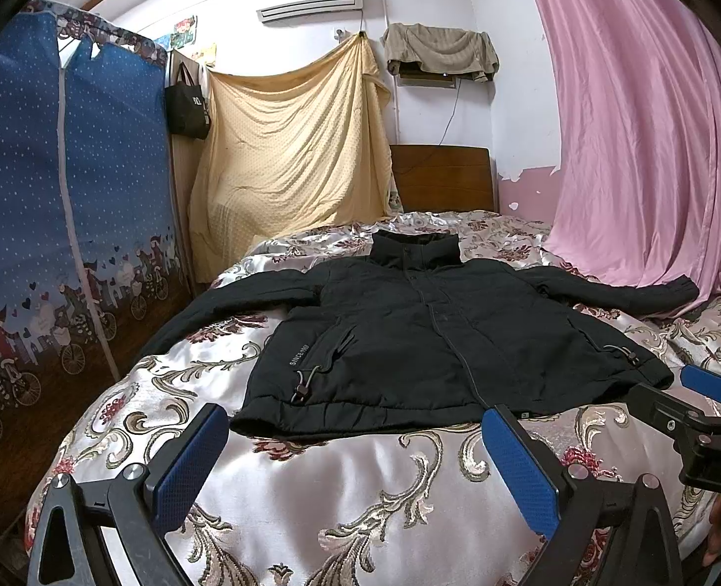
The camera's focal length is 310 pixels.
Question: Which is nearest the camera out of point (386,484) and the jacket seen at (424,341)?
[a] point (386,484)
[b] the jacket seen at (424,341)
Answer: [a] point (386,484)

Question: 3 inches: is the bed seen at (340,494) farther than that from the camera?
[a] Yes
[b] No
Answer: [a] Yes

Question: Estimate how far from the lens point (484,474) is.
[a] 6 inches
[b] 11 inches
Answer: [a] 6 inches

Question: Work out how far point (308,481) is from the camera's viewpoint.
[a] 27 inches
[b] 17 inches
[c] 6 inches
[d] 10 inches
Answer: [c] 6 inches

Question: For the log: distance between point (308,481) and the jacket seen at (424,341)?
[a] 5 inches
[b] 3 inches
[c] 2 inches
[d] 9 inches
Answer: [d] 9 inches

